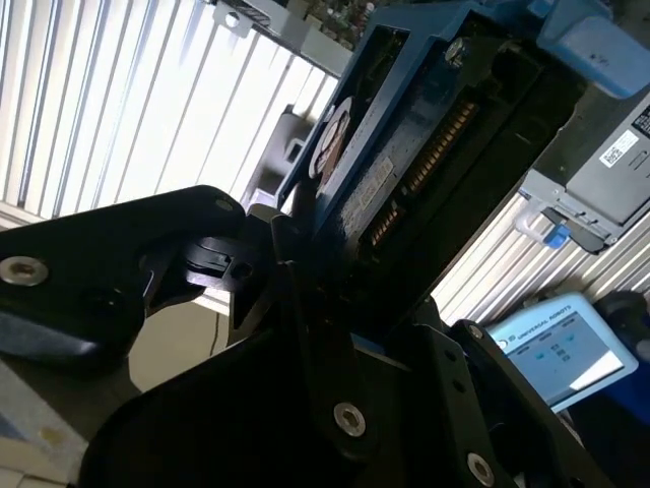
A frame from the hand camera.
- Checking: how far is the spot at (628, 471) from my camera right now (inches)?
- Its depth is about 32.1in.
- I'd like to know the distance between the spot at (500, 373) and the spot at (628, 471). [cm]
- ~100.9cm
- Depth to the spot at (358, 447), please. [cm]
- About 6.3cm.
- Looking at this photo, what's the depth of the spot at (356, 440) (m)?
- It's about 0.064m away.
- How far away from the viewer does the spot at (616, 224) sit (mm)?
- 319mm.
